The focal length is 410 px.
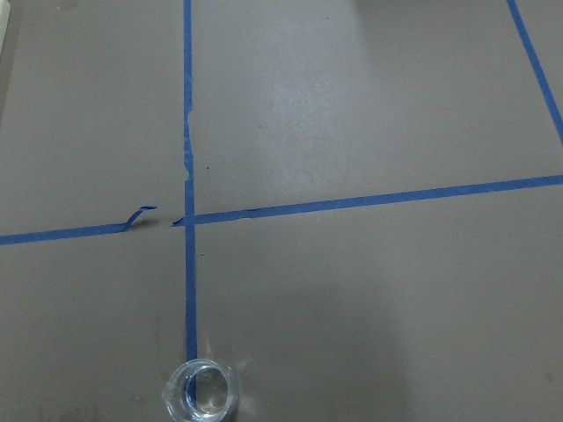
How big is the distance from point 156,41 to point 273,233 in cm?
28.6

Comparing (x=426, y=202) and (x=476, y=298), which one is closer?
(x=476, y=298)

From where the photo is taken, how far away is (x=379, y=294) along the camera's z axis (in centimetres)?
38.3

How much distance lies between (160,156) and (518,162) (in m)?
0.379

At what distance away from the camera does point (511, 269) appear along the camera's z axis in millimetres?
386

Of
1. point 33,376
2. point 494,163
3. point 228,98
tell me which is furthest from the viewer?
point 228,98

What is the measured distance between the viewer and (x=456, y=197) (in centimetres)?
41.3

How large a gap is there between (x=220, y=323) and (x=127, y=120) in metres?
0.250

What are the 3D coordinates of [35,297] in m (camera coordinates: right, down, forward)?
(-0.240, 0.086, 0.394)

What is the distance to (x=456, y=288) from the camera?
1.254 feet

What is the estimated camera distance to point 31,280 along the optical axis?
401 mm

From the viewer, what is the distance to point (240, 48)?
1.600 feet

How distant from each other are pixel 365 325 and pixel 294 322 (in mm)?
66

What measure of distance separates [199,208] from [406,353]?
243 mm

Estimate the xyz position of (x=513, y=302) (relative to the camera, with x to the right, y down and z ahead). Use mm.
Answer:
(214, 86, 376)

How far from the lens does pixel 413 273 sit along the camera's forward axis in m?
0.388

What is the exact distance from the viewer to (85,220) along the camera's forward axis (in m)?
0.420

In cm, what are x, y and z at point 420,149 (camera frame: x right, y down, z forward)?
(14.6, -6.4, 43.3)

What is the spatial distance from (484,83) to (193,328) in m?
0.408

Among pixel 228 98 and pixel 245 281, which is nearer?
pixel 245 281

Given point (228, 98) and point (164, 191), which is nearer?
point (164, 191)

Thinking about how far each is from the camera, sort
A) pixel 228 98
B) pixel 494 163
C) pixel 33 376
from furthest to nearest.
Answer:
1. pixel 228 98
2. pixel 494 163
3. pixel 33 376

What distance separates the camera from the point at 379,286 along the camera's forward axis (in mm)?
386
